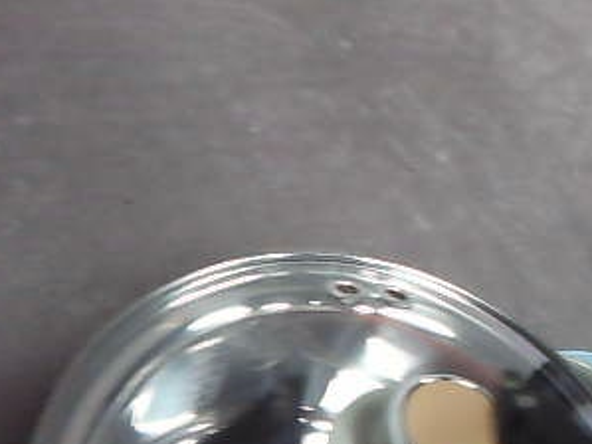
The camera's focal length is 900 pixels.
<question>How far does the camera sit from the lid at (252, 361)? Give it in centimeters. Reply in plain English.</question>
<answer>The range from the camera to the lid at (252, 361) is 39.4 centimeters.</answer>
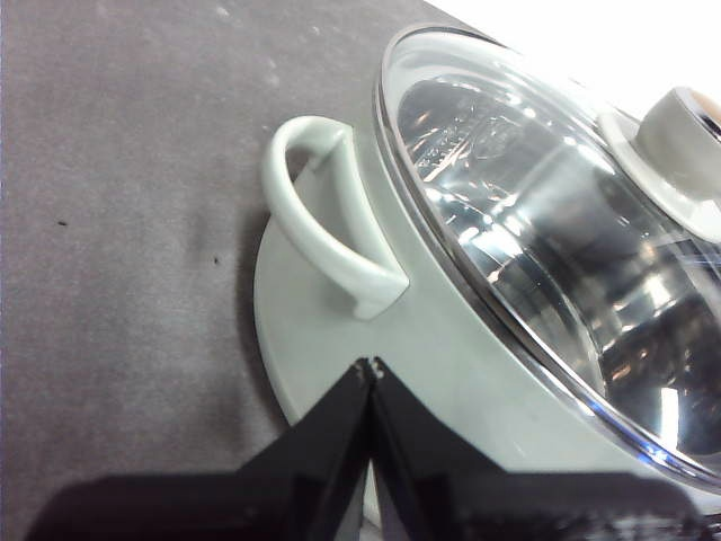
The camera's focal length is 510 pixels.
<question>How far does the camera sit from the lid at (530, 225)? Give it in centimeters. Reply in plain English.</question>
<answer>The range from the camera to the lid at (530, 225) is 33.6 centimeters.</answer>
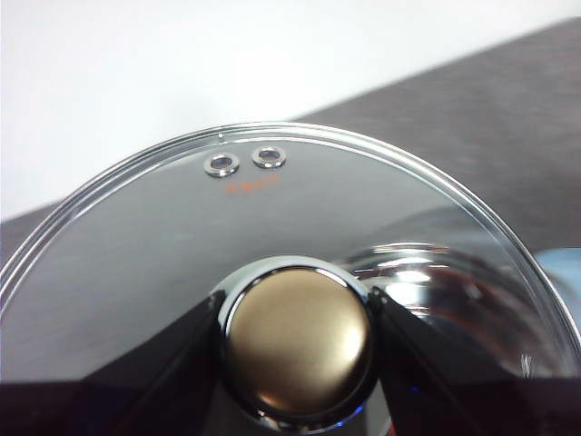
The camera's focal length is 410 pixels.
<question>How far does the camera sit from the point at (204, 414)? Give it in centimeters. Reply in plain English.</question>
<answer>The range from the camera to the point at (204, 414) is 10.6 centimeters.</answer>
